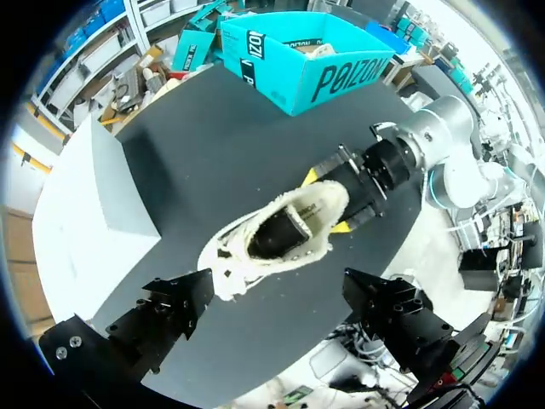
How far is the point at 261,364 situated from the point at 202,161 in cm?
40.6

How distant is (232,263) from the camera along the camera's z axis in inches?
8.17

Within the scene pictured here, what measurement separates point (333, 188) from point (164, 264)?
0.320 m

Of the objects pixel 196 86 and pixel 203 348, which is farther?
pixel 196 86

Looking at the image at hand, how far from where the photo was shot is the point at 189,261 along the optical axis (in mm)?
274

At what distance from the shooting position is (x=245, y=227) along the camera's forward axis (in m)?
0.211

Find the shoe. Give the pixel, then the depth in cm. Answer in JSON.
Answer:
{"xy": [280, 235], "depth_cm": 22.6}

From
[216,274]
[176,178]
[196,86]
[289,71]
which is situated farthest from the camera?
[196,86]

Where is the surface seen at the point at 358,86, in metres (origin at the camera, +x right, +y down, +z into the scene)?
(0.235, -0.363, 0.400)

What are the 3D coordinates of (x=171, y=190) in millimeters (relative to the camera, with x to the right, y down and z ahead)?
(-199, -37, 293)

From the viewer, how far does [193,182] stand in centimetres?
30.1

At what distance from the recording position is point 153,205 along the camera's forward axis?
283mm

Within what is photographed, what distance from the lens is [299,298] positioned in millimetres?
283

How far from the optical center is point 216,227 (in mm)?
291

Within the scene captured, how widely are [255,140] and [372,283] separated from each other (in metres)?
0.319

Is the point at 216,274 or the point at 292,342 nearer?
the point at 216,274

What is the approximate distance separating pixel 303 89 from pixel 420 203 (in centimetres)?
38.4

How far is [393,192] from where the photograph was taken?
1.138 ft

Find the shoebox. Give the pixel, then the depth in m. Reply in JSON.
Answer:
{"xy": [341, 80], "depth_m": 0.317}
